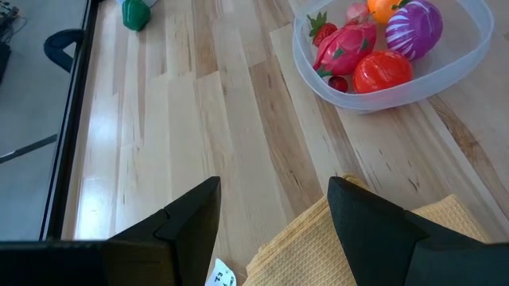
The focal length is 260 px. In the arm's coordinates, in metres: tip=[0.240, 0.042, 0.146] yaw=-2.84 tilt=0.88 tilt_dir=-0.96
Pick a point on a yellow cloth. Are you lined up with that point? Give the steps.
Yellow cloth: at (301, 259)
Going straight down, the gripper lands at: (322, 231)
Gap right in the picture ≈ -0.021 m
Gap up in the picture ≈ -0.020 m
Picture right, in the arm's axes = (cos(yaw), sin(yaw)) = (cos(-2.84), sin(-2.84)) = (-0.955, -0.297)
Picture up, in the arm's axes = (-sin(yaw), cos(yaw)) = (0.297, -0.955)
Move = gap right * picture right + gap up * picture up = -0.021 * (-0.955, -0.297) + (-0.020) * (0.297, -0.955) = (0.014, 0.025) m
New position = tip + move = (0.240, 0.042) + (0.014, 0.025) = (0.254, 0.067) m
Distance to move = sqrt(0.014^2 + 0.025^2) = 0.029 m
Lined up (within 0.02 m)? 0.029 >= 0.02, so no
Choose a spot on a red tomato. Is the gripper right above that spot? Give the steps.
Red tomato: at (382, 71)
Going straight down, the gripper lands at: (322, 231)
Gap right in the picture ≈ 0.077 m
Gap up in the picture ≈ 0.148 m
Picture right, in the arm's axes = (cos(yaw), sin(yaw)) = (cos(-2.84), sin(-2.84)) = (-0.955, -0.297)
Picture up, in the arm's axes = (-sin(yaw), cos(yaw)) = (0.297, -0.955)
Move = gap right * picture right + gap up * picture up = 0.077 * (-0.955, -0.297) + 0.148 * (0.297, -0.955) = (-0.030, -0.164) m
New position = tip + move = (0.240, 0.042) + (-0.030, -0.164) = (0.210, -0.122) m
Distance to move = sqrt((-0.030)^2 + (-0.164)^2) = 0.167 m
Lined up (within 0.02 m)? 0.167 >= 0.02, so no
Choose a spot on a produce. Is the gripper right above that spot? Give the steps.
Produce: at (414, 28)
Going straight down, the gripper lands at: (322, 231)
Gap right in the picture ≈ 0.112 m
Gap up in the picture ≈ 0.180 m
Picture right, in the arm's axes = (cos(yaw), sin(yaw)) = (cos(-2.84), sin(-2.84)) = (-0.955, -0.297)
Picture up, in the arm's axes = (-sin(yaw), cos(yaw)) = (0.297, -0.955)
Move = gap right * picture right + gap up * picture up = 0.112 * (-0.955, -0.297) + 0.180 * (0.297, -0.955) = (-0.054, -0.205) m
New position = tip + move = (0.240, 0.042) + (-0.054, -0.205) = (0.186, -0.163) m
Distance to move = sqrt((-0.054)^2 + (-0.205)^2) = 0.212 m
Lined up (within 0.02 m)? 0.212 >= 0.02, so no
